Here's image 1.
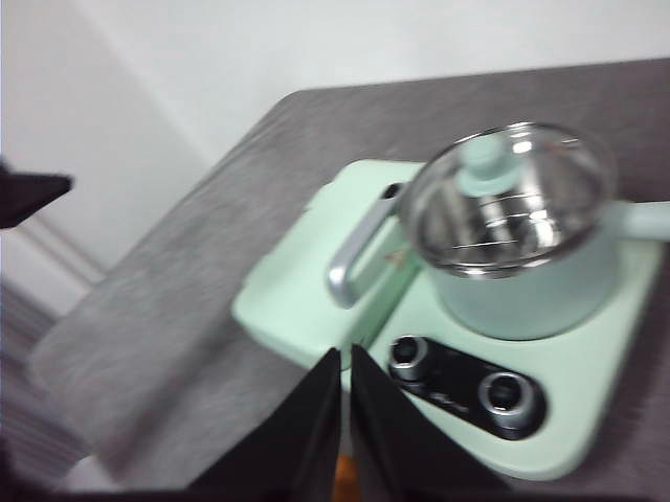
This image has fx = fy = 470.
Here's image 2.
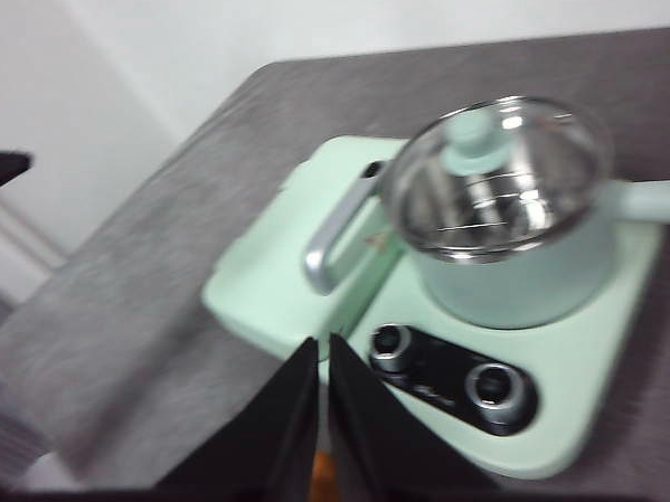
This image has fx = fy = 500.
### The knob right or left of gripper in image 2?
Right.

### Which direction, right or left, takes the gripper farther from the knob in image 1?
Left.

